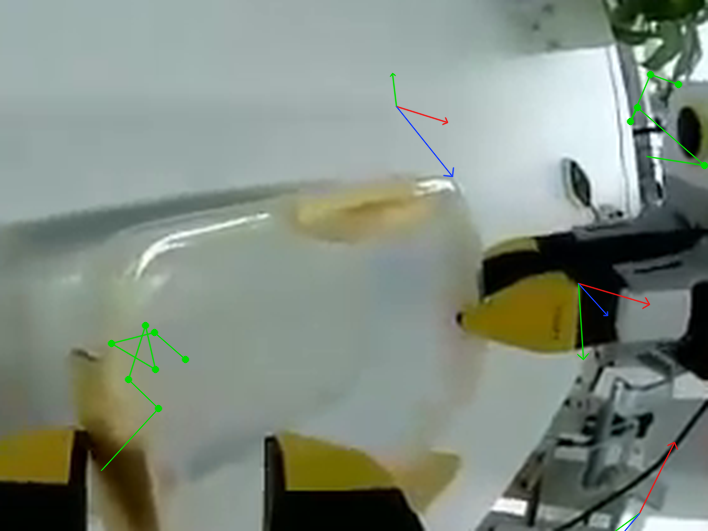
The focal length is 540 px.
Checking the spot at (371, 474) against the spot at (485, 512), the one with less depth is the spot at (371, 474).
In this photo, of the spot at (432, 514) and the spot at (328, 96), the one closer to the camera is the spot at (328, 96).
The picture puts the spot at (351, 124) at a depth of 27 cm.
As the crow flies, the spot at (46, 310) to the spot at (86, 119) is 6 cm.
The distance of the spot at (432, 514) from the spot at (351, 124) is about 28 cm.
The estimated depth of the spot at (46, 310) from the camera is 14 cm.
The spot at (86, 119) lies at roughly 15 cm from the camera.
